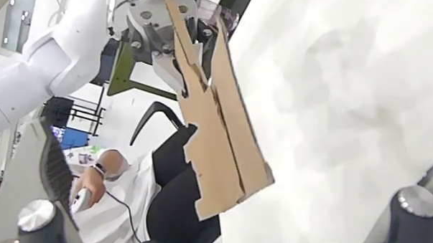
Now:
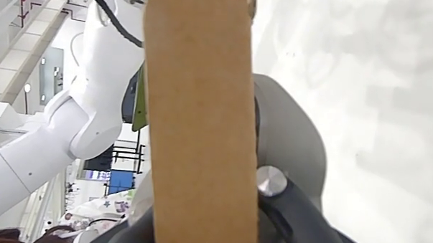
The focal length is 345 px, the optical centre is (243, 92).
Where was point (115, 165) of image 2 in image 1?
[71, 123]
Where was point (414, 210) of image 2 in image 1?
[348, 199]
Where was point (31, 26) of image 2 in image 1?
out of view
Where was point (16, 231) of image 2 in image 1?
out of view
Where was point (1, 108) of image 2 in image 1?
out of view
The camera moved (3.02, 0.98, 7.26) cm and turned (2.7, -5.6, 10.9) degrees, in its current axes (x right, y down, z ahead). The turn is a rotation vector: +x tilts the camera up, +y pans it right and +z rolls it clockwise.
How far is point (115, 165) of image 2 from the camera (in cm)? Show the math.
Match in image 1: (71, 123)
Lens distortion: small
Corrected for the turn = (71, 123) rotated by (-2.7, 5.6, -10.9) degrees = (120, 166)
Disparity in x = 120 - 115 = 5 px, too small to triangulate
Estimated depth ~ 529.0 cm
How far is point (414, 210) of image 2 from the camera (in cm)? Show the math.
Match in image 1: (348, 199)
Lens distortion: too large to triangulate
Estimated depth ~ 25.4 cm
